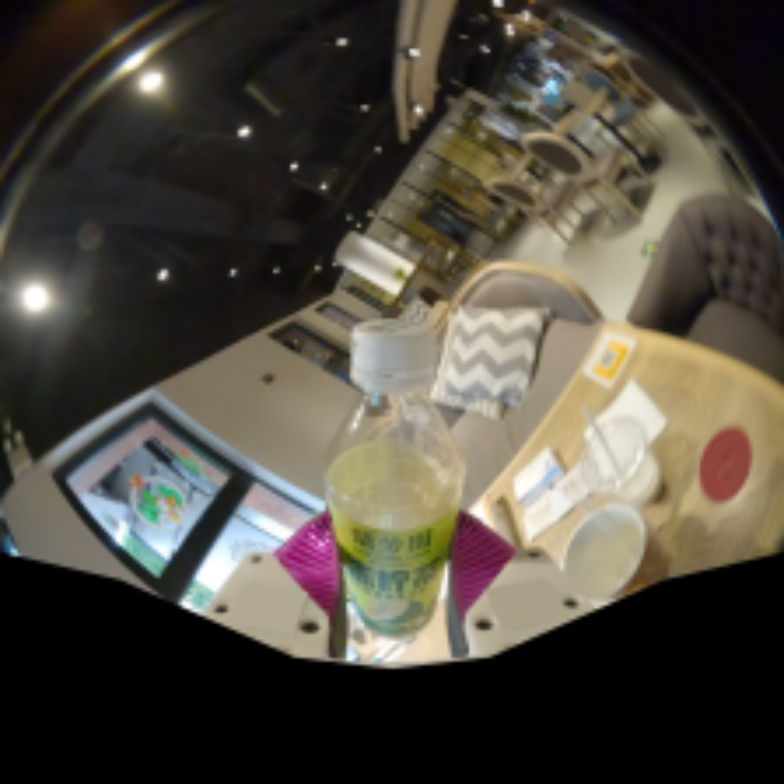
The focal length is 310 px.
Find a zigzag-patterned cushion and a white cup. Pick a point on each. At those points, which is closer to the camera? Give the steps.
Zigzag-patterned cushion: pixel (491, 351), depth ≈ 115.7 cm
White cup: pixel (603, 544), depth ≈ 20.9 cm
Comparison: 20.9 < 115.7
Closer to the camera: white cup
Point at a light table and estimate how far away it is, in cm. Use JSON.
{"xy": [561, 439], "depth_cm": 48.7}
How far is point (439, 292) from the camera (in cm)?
411.0
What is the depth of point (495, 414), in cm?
117.9
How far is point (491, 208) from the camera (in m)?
4.959
